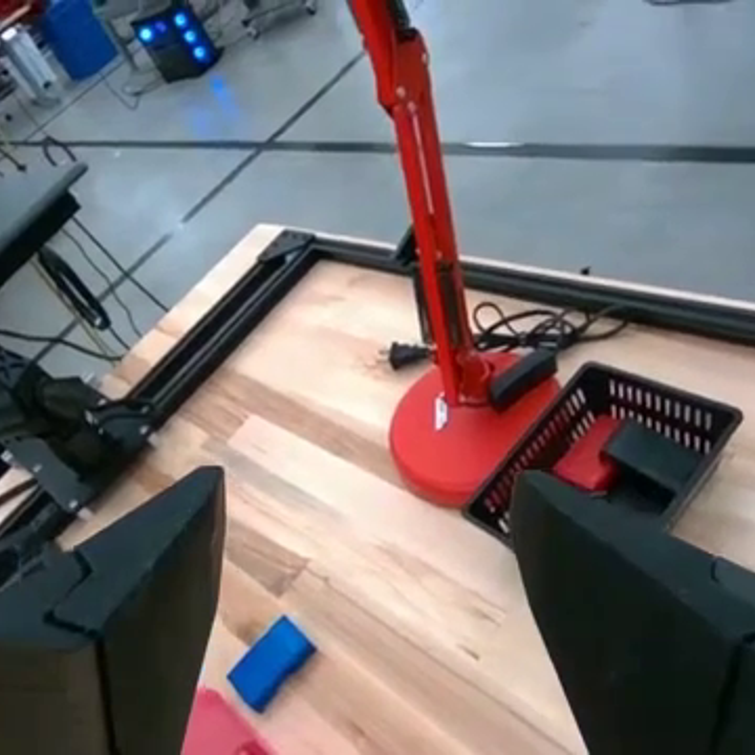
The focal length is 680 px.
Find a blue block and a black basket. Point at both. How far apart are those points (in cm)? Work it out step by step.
Blue block: at (279, 651), depth: about 50.3 cm
Black basket: at (607, 391), depth: about 50.5 cm
Gap across the image: about 31.1 cm
Depth gap = 50.5 - 50.3 = 0.2 cm
Total distance = sqrt(gap across the image^2 + depth gap^2) = sqrt(31.1^2 + 0.2^2) = 31.1 cm
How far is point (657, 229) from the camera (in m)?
1.889
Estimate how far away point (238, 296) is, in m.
0.867
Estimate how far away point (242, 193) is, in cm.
332.2
